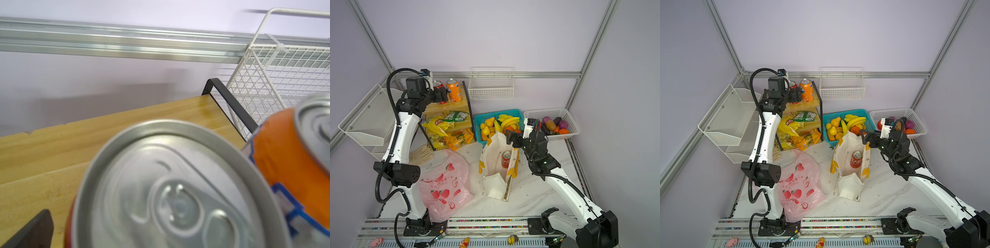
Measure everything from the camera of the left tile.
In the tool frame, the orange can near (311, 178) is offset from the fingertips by 5.6 centimeters right, 4.3 centimeters up and 1.7 centimeters back.
